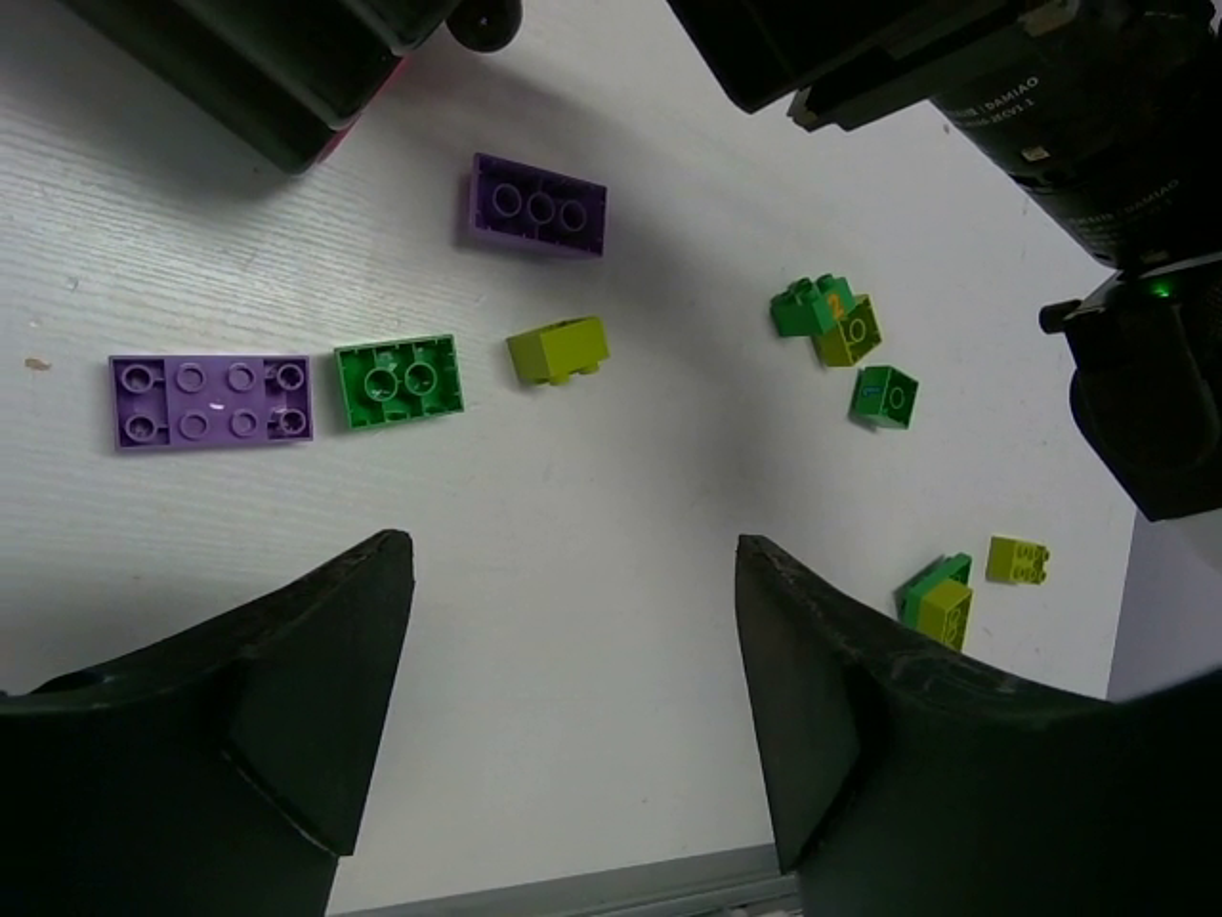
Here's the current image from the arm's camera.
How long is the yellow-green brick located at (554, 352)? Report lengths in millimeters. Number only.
41
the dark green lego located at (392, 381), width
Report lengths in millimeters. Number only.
46
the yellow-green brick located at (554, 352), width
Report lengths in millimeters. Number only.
23
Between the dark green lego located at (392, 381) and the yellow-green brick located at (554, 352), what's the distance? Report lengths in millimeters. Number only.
69
